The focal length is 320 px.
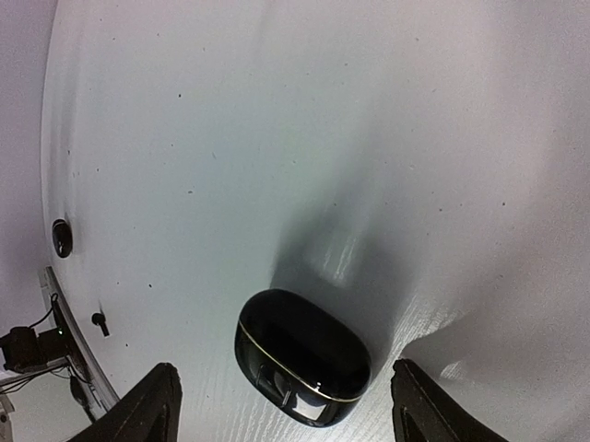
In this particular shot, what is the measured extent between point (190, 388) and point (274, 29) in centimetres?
22.6

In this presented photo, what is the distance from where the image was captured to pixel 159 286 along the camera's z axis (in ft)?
0.641

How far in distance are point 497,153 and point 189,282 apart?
157 millimetres

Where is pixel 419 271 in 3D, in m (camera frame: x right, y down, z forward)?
(0.039, 0.015, 0.088)

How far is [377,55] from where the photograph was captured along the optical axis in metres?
0.084

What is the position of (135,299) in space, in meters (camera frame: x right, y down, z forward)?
(-0.125, 0.064, 0.233)

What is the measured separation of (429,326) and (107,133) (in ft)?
0.827

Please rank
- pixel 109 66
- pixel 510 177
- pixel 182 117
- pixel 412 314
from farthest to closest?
pixel 109 66, pixel 182 117, pixel 412 314, pixel 510 177

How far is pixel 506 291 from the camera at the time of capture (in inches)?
2.82

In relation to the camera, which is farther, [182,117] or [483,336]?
[182,117]

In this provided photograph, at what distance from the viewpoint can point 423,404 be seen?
72 millimetres

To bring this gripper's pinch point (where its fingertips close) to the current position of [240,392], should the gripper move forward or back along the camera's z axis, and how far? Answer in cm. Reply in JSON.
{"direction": "forward", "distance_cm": 6.7}

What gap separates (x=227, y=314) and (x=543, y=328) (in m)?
0.134

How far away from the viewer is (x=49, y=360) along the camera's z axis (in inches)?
17.64

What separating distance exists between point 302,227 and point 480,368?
0.254 ft

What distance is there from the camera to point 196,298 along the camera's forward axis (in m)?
0.167

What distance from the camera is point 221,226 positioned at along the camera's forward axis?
142 millimetres

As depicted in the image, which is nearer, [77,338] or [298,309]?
[298,309]

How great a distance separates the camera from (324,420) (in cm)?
9.3

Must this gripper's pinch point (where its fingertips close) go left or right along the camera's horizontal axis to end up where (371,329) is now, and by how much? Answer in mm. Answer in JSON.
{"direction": "right", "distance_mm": 29}

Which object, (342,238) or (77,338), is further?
(77,338)

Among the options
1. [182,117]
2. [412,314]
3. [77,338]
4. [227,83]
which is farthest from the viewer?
[77,338]

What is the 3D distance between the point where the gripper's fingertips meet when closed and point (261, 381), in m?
0.015

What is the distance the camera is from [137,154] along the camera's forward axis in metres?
0.186

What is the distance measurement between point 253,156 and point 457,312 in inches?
3.60

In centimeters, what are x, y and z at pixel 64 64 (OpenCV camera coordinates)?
(-29.8, -20.9, 31.4)

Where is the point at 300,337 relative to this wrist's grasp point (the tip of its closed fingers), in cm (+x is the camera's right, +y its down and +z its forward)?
(0.4, -1.6, 0.2)
